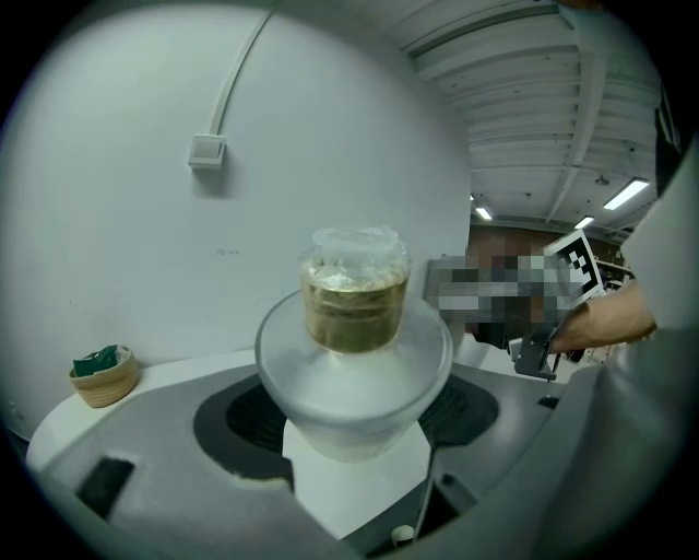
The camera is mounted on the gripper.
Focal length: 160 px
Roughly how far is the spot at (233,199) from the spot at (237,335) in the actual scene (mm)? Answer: 411
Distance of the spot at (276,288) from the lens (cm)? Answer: 50.8
